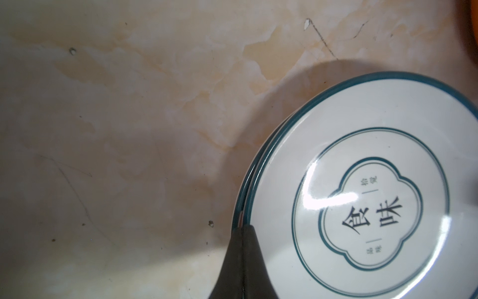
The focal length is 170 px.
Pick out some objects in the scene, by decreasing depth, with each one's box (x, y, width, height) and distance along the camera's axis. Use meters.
1. white plate: [243, 72, 235, 227], 0.119 m
2. white plate: [231, 116, 59, 115], 0.103 m

